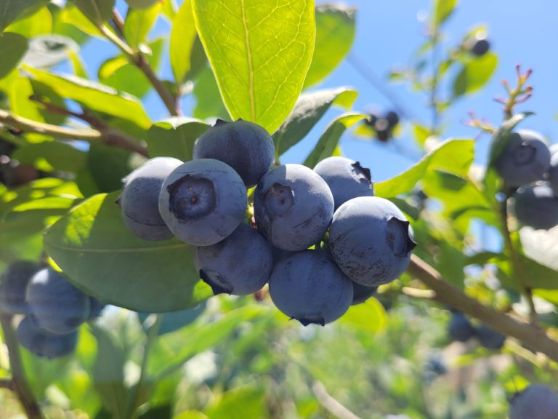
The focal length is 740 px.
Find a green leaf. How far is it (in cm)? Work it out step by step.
Location: (123, 260)
Edges: (53, 225), (203, 300)
Apparent span = √((203 − 53)² + (300 − 225)²) = 168 px
True span ≈ 3.6 cm
Depth = focal length × true span / apparent span = 740 × 3.6 / 168 = 15.9 cm
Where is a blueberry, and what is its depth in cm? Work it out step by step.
Location: (203, 201)
Edges: (168, 228), (237, 174)
Apparent span = √((237 − 168)² + (228 − 174)²) = 88 px
True span ≈ 1.6 cm
Depth = focal length × true span / apparent span = 740 × 1.6 / 88 = 13.5 cm
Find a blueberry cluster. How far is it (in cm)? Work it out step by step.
Location: (273, 222)
Edges: (127, 177), (406, 264)
Apparent span = √((406 − 127)² + (264 − 177)²) = 292 px
True span ≈ 5.6 cm
Depth = focal length × true span / apparent span = 740 × 5.6 / 292 = 14.2 cm
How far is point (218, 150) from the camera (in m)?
0.145
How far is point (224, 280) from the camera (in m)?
0.142
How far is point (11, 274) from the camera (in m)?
0.211
